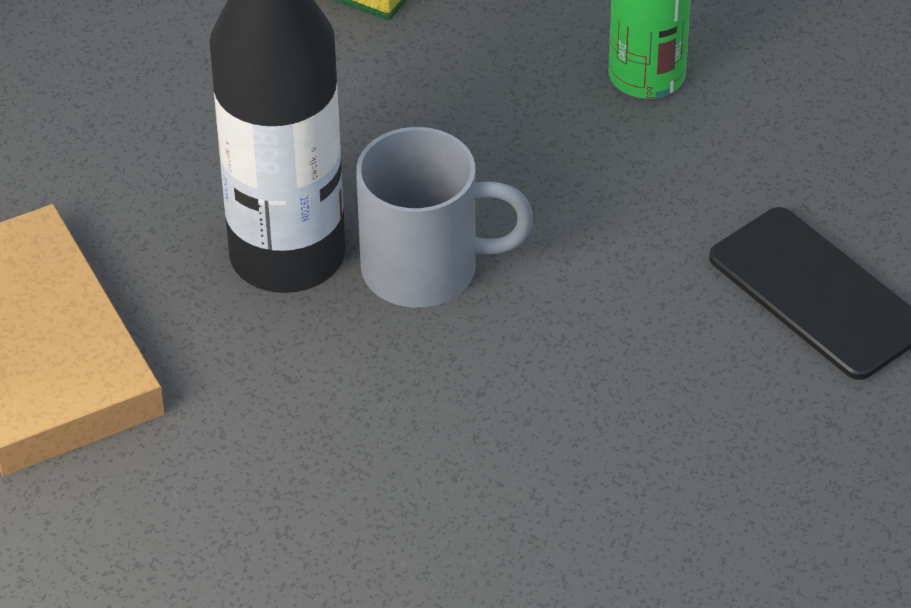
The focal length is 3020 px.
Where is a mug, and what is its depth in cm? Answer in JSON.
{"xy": [425, 238], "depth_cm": 188.6}
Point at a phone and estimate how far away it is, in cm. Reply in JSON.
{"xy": [816, 292], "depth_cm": 192.8}
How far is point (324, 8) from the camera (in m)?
2.123
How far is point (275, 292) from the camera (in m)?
1.943
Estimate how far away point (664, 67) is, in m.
2.034
